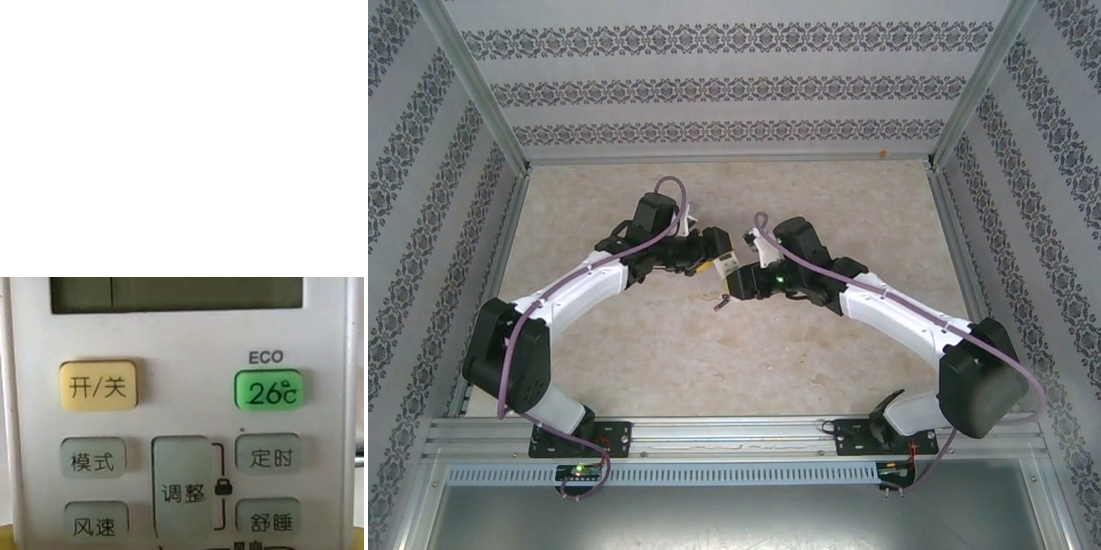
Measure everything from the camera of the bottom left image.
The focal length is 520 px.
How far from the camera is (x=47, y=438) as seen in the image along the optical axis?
0.252ft

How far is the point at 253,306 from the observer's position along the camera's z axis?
0.072 m

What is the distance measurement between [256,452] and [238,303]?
22 millimetres

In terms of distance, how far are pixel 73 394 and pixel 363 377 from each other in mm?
197

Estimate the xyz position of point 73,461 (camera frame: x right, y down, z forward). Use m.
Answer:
(-0.016, 0.007, 0.077)

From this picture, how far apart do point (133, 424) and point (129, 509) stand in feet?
0.042

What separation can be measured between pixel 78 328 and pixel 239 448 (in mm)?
29

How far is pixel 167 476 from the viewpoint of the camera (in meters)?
0.077

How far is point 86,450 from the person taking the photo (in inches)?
3.01

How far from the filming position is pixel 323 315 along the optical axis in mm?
72

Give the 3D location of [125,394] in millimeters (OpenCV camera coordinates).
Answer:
(-8, -3, 74)

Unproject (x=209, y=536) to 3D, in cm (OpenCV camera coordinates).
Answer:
(0.4, 1.8, 7.8)

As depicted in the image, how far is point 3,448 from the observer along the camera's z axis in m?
0.360

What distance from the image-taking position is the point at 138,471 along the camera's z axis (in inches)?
3.02

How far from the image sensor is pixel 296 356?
74mm

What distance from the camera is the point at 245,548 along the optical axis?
0.078 meters

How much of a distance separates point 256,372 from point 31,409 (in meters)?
0.033
